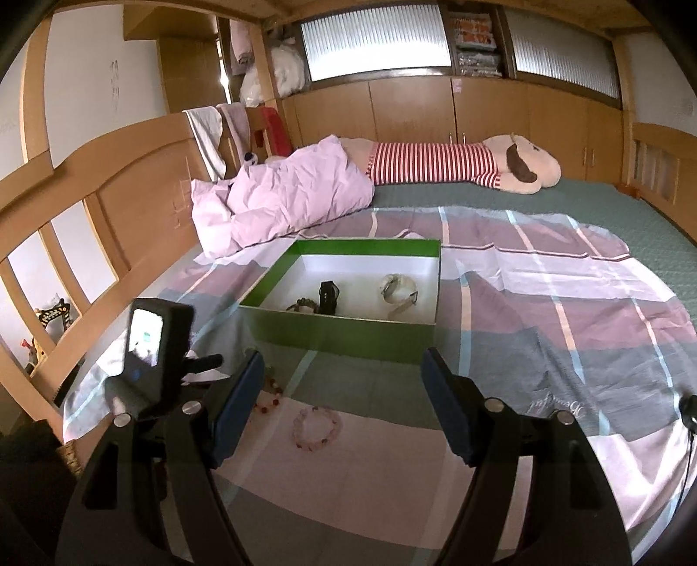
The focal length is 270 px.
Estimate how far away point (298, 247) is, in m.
0.515
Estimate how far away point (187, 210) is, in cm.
69.9
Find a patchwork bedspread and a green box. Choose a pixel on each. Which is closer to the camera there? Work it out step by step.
Patchwork bedspread: at (550, 315), depth ~ 32.5 cm
Green box: at (352, 264), depth ~ 49.9 cm
Comparison: 32.5 < 49.9
Answer: patchwork bedspread
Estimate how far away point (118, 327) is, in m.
0.472
